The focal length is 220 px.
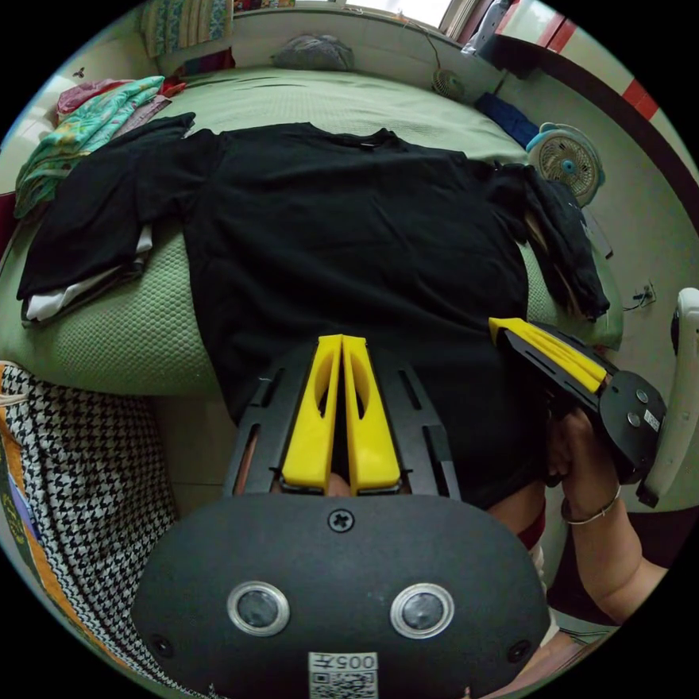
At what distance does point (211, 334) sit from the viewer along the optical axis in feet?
0.68

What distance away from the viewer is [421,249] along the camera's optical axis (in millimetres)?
260

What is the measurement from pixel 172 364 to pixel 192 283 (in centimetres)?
9.5

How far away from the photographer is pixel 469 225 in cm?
29.1

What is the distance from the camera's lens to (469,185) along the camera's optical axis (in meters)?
0.33

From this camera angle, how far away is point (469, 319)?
248 mm

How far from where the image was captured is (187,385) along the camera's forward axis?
0.23m

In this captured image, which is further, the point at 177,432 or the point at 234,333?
the point at 177,432

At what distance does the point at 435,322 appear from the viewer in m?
0.23

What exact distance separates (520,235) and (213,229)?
506 mm

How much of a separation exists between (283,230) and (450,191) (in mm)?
296

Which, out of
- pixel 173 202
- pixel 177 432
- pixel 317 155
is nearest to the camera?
pixel 173 202

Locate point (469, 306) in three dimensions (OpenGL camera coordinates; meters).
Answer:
(0.151, 0.055, -0.255)

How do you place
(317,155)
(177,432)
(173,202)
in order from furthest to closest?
1. (177,432)
2. (317,155)
3. (173,202)

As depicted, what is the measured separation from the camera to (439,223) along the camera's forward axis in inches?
11.02

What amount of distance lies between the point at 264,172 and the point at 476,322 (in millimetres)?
350

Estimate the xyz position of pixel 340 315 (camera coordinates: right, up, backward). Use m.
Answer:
(-0.010, 0.035, -0.230)

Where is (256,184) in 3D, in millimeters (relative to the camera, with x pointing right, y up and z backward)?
(-125, 224, -239)

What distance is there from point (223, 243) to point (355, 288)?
0.536 feet

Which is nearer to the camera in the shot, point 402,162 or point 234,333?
point 234,333

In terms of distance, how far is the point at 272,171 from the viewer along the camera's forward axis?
24.7 cm

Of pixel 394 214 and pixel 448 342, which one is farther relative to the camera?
pixel 394 214

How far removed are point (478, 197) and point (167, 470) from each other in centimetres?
109.2
